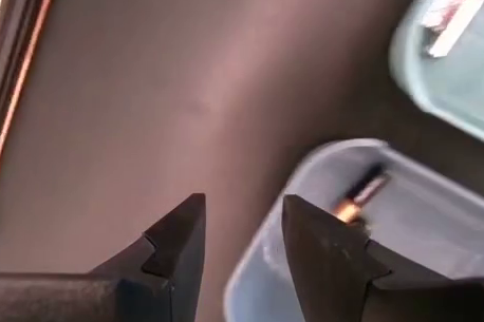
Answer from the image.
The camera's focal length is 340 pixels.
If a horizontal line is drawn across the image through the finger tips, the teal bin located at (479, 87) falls above it.
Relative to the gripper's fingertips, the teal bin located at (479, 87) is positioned 16.0 cm to the right, 2.1 cm up and 12.3 cm forward.
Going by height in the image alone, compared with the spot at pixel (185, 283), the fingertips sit higher.
